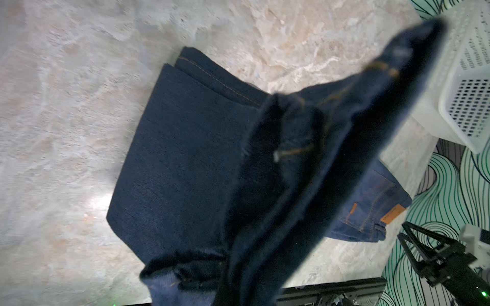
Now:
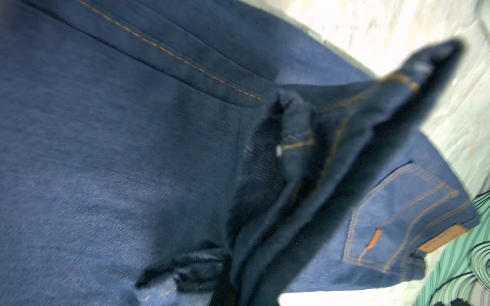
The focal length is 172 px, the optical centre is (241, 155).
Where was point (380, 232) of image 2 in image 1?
[356, 204]
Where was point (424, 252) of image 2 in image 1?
[384, 223]
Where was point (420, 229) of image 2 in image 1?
[378, 207]
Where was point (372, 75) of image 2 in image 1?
hidden
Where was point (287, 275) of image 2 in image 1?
on the gripper
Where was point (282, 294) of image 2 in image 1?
on the gripper
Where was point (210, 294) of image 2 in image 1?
on the gripper
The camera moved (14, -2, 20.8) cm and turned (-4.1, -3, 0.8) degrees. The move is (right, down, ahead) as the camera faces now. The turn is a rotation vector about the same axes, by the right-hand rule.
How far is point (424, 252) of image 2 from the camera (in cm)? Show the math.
Match in image 1: (384, 223)
Lens distortion: small, but non-square pixels can throw off triangulation
Estimated depth ≈ 32.6 cm
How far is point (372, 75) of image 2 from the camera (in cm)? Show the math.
Match in image 1: hidden, so can't triangulate
Estimated depth ≈ 17.6 cm
